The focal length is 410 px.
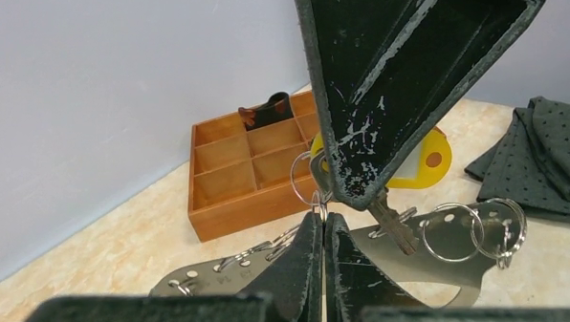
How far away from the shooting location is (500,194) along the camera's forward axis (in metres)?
0.44

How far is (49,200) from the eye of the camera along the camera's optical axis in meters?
0.63

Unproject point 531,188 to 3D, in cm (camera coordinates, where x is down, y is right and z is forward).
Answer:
(3.1, 28.1, 44.3)

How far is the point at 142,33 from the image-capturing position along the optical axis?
26.12 inches

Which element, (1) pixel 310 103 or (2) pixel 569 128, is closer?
(2) pixel 569 128

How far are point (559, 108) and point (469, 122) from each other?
139 mm

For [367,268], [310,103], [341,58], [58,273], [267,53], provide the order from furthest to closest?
[267,53], [310,103], [58,273], [341,58], [367,268]

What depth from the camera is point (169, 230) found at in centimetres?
58.8

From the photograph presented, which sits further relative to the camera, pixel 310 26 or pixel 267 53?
pixel 267 53

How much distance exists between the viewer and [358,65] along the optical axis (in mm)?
117

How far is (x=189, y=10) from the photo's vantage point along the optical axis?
2.311ft

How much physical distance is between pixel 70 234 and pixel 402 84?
2.182 ft

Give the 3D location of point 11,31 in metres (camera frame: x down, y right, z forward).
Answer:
(-0.163, -0.341, 0.556)

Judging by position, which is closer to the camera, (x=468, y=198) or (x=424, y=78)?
(x=424, y=78)

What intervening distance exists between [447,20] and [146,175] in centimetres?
67.2

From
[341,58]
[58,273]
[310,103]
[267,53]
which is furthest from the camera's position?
[267,53]

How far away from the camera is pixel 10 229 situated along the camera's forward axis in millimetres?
608

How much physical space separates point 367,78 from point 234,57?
0.70m

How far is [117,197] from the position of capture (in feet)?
2.28

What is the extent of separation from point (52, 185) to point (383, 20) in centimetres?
63.8

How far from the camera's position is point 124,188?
702 millimetres

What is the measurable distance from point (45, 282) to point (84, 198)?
0.468 feet

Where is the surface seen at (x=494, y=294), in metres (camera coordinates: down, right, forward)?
(0.128, 0.200, 0.372)
